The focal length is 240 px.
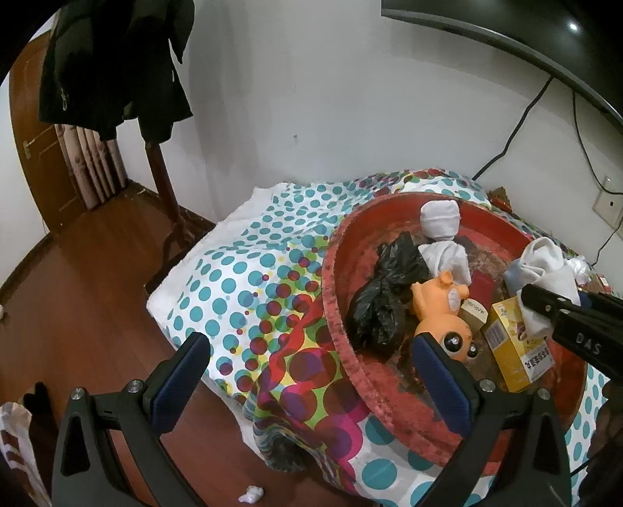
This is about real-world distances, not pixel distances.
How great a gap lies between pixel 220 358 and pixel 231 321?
0.193 feet

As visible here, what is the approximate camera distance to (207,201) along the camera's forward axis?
3.397ft

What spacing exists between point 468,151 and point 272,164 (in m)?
0.54

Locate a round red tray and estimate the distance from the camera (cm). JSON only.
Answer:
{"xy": [335, 273], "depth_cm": 18.7}

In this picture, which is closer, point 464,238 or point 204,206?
point 464,238

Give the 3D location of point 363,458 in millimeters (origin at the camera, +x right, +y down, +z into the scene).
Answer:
(35, 130, 119)

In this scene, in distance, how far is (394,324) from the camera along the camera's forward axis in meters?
0.15

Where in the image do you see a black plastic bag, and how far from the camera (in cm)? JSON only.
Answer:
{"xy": [381, 296], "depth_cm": 17.1}

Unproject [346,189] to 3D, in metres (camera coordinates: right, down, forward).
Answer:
(0.086, -0.182, 0.555)

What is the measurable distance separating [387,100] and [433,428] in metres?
0.53

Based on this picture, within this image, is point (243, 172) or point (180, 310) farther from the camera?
point (243, 172)

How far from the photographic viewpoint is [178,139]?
2.858ft

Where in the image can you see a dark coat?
[116, 66]

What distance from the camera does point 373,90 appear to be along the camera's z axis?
0.39 m

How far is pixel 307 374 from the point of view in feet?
0.54

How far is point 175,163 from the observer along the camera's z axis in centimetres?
101.5

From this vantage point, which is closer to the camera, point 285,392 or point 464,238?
point 285,392

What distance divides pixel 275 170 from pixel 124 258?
1.13 meters

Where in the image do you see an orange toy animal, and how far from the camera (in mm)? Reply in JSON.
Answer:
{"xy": [440, 312], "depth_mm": 158}

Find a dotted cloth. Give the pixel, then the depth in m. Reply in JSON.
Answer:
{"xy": [249, 265], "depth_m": 0.369}

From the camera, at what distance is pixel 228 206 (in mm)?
961

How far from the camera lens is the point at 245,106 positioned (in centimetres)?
58.6

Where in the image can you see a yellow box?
[514,343]
